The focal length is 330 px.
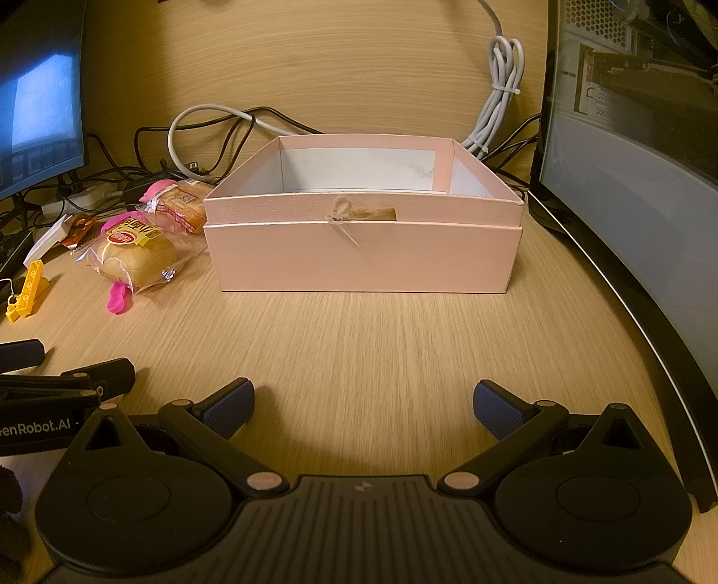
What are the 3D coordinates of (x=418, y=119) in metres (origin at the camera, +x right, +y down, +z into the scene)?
(0.067, -0.233, 0.363)

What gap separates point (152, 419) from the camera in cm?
7.7

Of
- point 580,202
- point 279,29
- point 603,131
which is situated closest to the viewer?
point 603,131

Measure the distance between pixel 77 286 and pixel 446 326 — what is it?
0.316 meters

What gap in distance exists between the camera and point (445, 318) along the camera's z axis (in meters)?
0.198

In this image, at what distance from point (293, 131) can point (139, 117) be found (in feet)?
0.829

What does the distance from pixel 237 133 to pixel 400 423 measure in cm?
41.7

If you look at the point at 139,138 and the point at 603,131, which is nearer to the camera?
the point at 603,131

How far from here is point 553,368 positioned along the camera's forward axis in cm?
16.6

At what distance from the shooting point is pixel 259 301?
8.25 inches

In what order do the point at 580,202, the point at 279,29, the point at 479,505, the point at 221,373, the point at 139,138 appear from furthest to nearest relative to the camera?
the point at 139,138, the point at 279,29, the point at 580,202, the point at 221,373, the point at 479,505

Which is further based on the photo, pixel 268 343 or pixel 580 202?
pixel 580 202

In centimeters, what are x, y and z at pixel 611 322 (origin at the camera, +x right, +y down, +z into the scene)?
(17.9, 1.0, 19.5)

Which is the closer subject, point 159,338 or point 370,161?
point 159,338

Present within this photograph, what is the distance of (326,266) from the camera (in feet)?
0.676

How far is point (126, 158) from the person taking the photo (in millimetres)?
396

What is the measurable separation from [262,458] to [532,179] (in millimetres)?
365

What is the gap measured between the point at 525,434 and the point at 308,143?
1.132 feet

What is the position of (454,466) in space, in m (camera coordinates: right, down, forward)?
(0.038, 0.066, 0.127)

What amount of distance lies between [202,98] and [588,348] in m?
0.503

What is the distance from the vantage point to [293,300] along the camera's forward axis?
0.689 feet

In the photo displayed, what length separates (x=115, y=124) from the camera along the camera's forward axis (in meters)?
0.358

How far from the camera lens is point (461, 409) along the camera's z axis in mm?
149
